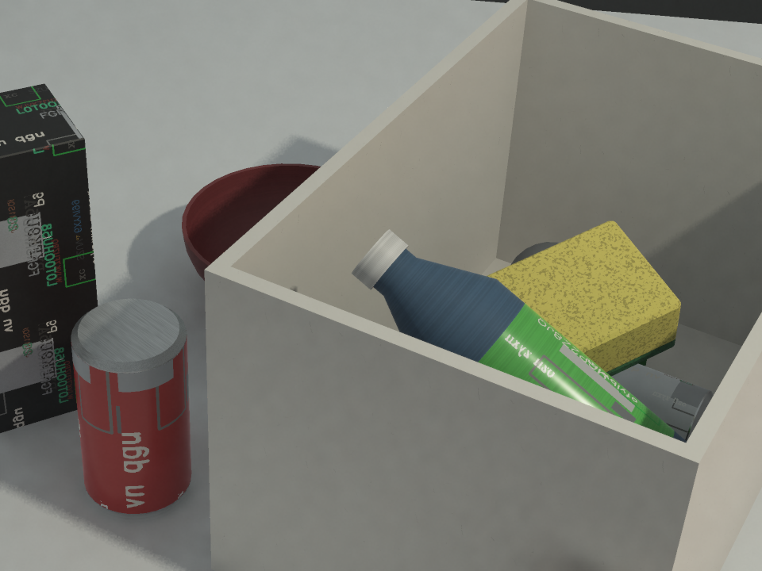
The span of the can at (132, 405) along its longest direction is 13 cm.
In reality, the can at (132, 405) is 6 cm wide.
